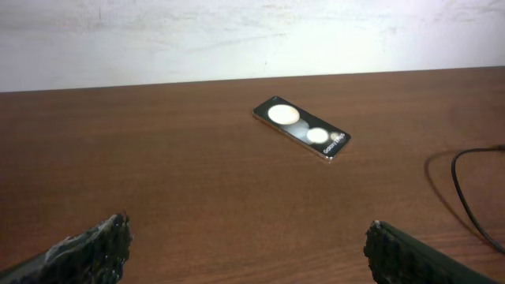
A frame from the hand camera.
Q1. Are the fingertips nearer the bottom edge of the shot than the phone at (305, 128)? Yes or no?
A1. yes

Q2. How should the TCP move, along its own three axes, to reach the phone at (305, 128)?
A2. right by 8.8 cm, down by 9.8 cm, forward by 32.9 cm

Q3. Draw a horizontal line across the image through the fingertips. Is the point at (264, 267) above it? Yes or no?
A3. no

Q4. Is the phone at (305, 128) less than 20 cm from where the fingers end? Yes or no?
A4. no

